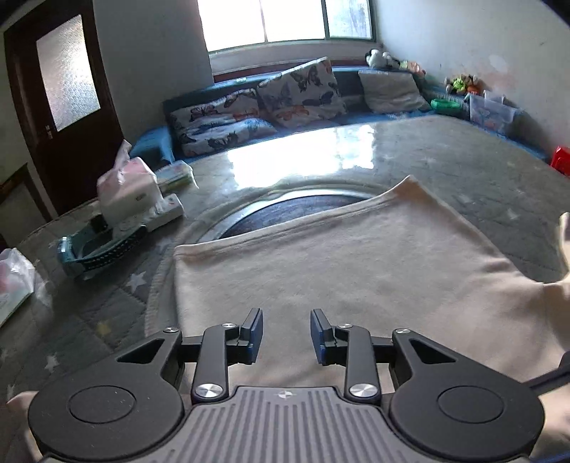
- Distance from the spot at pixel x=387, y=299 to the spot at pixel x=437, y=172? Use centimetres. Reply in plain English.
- Measured in 3D, the distance from the spot at pixel x=437, y=172 to the spot at pixel x=387, y=299 is 24.2 centimetres.
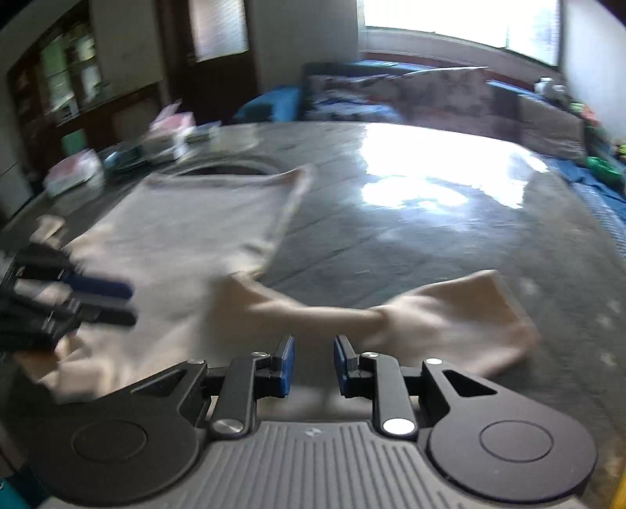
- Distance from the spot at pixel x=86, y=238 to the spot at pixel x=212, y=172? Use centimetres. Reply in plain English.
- Measured in 3D, the distance from the spot at pixel x=212, y=172 to the spot at pixel x=86, y=238 is 21.5 centimetres.
